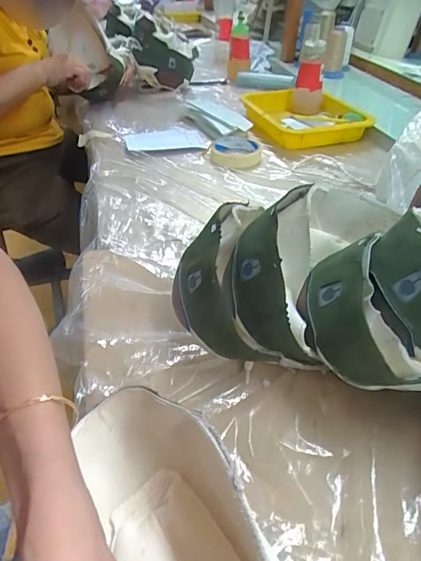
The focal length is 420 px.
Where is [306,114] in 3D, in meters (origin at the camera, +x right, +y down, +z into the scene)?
(0.191, -0.330, 0.830)

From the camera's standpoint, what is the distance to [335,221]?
387 mm

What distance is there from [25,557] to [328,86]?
1.010m

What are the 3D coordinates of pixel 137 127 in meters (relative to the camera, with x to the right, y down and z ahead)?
(-0.143, -0.300, 0.815)

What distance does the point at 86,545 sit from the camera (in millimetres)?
191

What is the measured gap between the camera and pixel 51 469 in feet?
0.682

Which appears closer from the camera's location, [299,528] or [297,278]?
[299,528]

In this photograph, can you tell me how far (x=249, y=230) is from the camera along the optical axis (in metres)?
0.369

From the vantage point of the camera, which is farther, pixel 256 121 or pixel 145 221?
pixel 256 121

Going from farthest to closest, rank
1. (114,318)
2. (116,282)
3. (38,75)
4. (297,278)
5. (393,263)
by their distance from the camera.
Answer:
1. (38,75)
2. (116,282)
3. (114,318)
4. (297,278)
5. (393,263)

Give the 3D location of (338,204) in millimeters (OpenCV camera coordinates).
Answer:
(117, -70, 382)

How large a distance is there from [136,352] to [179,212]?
25.7 cm

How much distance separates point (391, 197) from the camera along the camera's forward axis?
528 millimetres

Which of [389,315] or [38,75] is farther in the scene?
[38,75]

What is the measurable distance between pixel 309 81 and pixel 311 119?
0.103 meters

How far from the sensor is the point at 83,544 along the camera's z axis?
0.624 ft

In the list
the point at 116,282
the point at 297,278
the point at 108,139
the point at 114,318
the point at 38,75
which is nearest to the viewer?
the point at 297,278

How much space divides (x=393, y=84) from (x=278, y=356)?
2.648ft

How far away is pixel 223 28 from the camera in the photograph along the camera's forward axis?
1.108 m

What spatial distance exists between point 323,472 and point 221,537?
10.4 cm

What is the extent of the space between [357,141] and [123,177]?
1.369 feet

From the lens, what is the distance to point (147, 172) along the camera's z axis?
65.9 centimetres

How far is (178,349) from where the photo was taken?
0.389 metres
